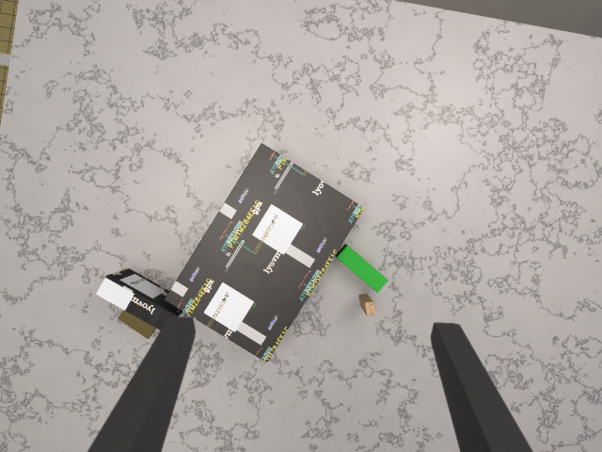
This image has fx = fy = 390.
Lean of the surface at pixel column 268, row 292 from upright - 90 deg
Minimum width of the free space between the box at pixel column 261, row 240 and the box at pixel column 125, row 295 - 0.010 m
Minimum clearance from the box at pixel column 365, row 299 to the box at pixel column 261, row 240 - 0.068 m
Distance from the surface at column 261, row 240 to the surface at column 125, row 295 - 0.180 m
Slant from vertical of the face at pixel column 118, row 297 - 90 deg
